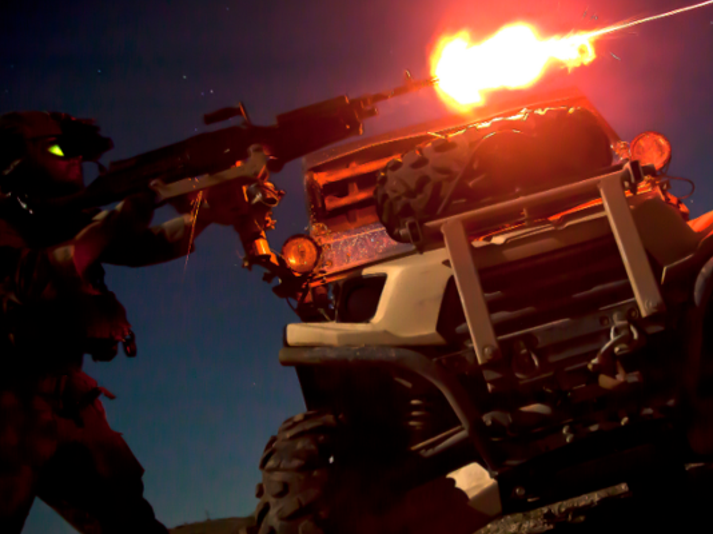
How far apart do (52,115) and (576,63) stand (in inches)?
188

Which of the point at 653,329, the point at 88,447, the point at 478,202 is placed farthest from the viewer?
the point at 88,447

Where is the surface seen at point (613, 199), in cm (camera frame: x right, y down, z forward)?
(107, -28, 239)

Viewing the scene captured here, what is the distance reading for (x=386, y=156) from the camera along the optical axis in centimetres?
494

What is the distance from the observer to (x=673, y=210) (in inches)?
99.4

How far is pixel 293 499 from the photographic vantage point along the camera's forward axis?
2474 mm

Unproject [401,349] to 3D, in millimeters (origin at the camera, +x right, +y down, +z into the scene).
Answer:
(190, 343, 2430)

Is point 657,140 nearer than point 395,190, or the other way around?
point 395,190

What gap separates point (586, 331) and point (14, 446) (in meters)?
2.82

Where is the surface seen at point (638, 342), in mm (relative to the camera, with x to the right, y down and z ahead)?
(1083, 288, 2185)

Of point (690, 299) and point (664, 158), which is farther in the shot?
point (664, 158)

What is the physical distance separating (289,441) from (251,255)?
4.75 ft

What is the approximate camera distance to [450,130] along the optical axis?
15.7 feet

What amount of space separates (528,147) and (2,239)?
2862mm

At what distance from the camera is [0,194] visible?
361 centimetres

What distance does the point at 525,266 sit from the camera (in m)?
2.47

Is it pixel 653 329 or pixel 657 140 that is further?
pixel 657 140

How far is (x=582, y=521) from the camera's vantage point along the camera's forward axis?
14.4 feet

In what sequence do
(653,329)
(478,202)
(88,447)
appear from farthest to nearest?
1. (88,447)
2. (478,202)
3. (653,329)

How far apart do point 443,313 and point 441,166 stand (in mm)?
694

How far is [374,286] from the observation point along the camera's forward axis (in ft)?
9.89

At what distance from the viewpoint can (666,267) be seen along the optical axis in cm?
230

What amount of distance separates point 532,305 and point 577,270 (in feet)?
0.81
